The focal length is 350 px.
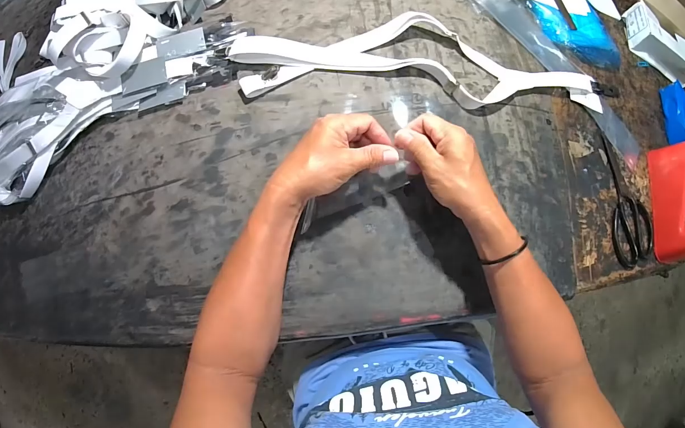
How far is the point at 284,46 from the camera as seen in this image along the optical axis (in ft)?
1.42

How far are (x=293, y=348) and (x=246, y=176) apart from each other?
0.941ft

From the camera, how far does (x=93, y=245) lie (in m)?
0.39

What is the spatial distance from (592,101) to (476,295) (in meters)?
0.40

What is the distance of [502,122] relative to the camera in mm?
440

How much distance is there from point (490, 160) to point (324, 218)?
0.770 feet

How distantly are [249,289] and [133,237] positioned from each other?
0.20m

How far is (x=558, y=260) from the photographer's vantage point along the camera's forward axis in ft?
1.35

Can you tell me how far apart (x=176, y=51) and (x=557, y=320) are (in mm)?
572

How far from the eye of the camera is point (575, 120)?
448 millimetres

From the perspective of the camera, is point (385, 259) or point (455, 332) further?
point (455, 332)

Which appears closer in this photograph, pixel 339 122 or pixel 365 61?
pixel 339 122

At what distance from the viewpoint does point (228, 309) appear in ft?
1.05

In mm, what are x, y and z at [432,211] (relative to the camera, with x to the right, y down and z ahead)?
(112, -4, 423)

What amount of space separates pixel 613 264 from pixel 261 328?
51.7 centimetres

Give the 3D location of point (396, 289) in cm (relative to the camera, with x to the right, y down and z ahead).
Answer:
(6.4, 8.9, 40.0)

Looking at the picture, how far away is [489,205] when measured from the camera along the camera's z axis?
315 mm

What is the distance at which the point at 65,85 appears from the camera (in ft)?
1.13

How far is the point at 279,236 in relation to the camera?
0.34 m

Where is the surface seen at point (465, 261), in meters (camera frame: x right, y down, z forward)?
(0.156, 0.059, 0.414)
